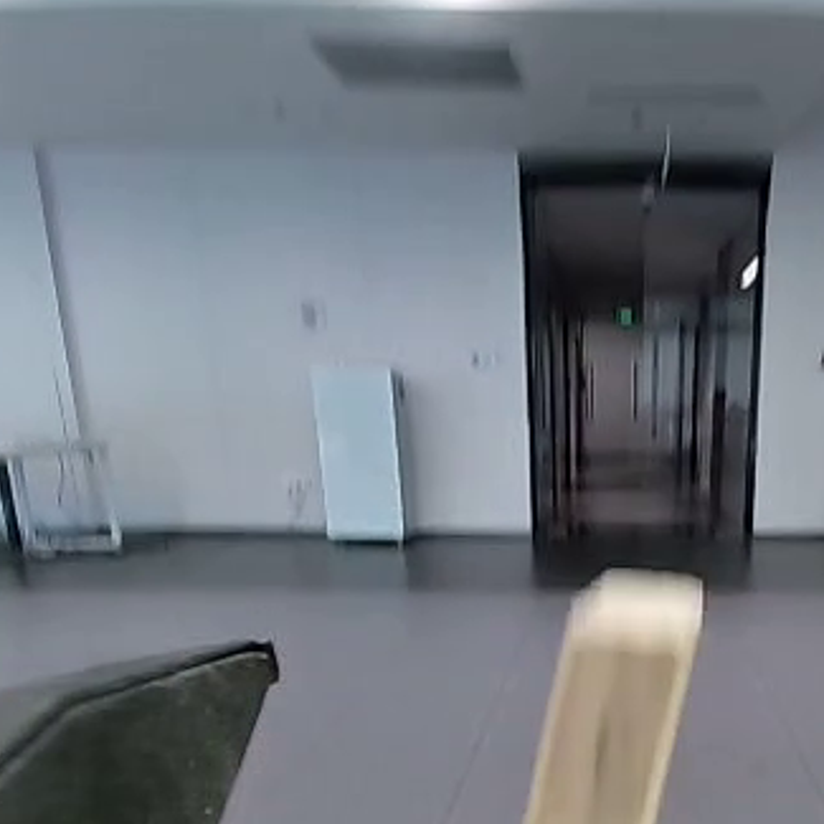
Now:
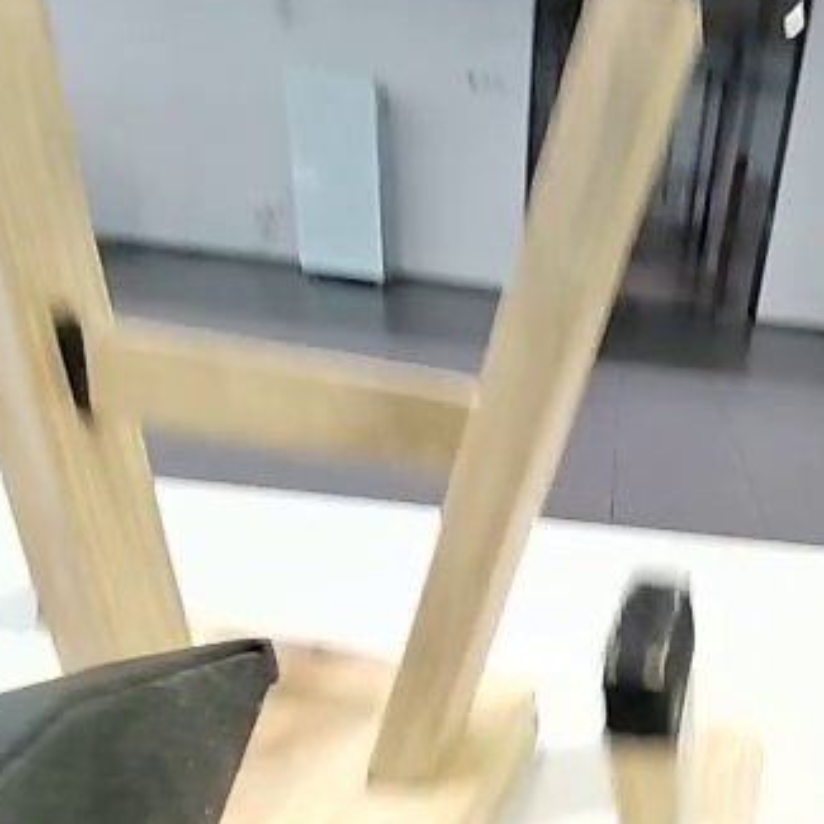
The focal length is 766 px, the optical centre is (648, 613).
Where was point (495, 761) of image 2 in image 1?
out of view
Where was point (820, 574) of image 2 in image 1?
out of view
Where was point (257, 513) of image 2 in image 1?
out of view
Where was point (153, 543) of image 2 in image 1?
out of view
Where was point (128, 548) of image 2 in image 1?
out of view
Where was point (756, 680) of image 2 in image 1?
out of view
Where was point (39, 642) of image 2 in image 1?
out of view
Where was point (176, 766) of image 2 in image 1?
on the gripper
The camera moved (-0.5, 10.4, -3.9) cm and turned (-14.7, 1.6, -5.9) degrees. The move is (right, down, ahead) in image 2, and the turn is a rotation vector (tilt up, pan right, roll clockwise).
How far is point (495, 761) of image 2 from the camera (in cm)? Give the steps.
In image 1: out of view, so can't triangulate
Estimated depth ≈ 24.6 cm
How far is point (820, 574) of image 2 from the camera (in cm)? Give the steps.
In image 1: out of view, so can't triangulate
Estimated depth ≈ 45.1 cm
